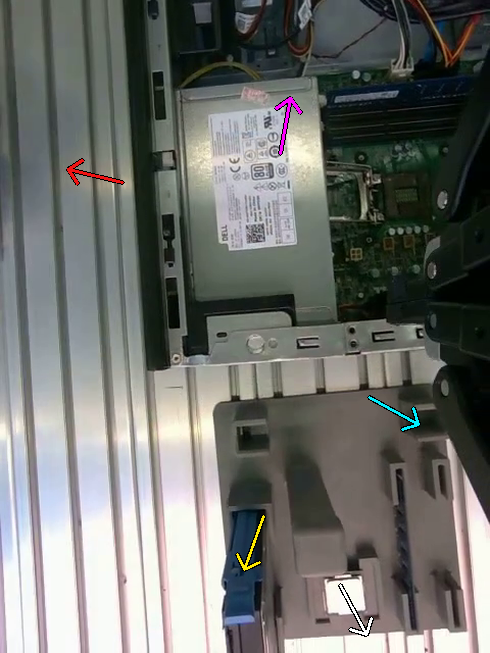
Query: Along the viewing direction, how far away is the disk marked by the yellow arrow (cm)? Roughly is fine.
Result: 25 centimeters
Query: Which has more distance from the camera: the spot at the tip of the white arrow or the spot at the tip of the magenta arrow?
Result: The spot at the tip of the white arrow
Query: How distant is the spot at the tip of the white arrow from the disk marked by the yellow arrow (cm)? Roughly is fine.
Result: 20 centimeters
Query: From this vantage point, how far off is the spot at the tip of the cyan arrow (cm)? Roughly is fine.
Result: 34 centimeters
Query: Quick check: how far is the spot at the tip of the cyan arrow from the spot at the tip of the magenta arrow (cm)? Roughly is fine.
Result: 27 centimeters
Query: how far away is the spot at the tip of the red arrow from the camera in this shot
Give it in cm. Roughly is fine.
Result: 39 centimeters
